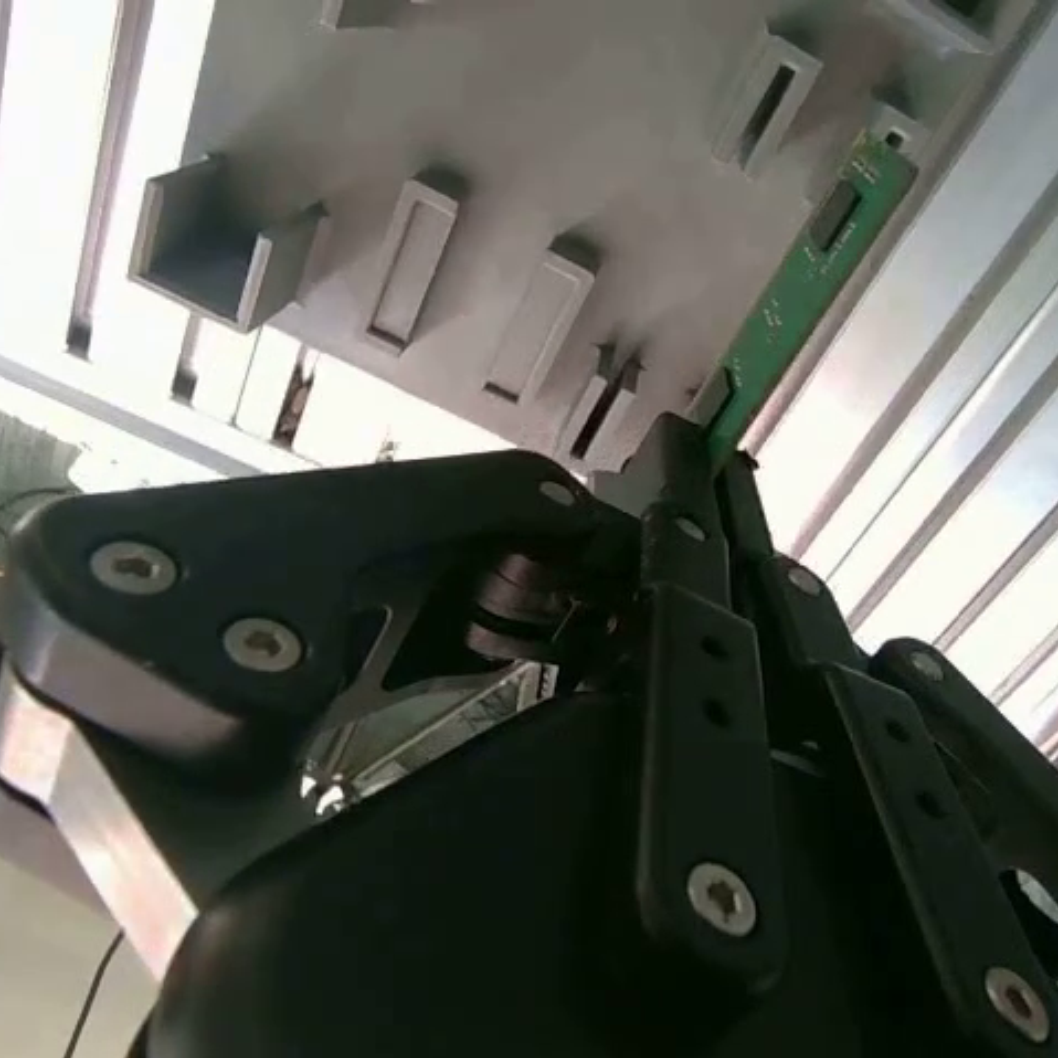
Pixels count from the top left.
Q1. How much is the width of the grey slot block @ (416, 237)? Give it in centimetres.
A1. Approximately 1.7 cm.

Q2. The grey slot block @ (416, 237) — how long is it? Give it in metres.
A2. Looks like 0.056 m.

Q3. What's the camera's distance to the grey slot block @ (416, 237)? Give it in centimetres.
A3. 27.9 cm or so.

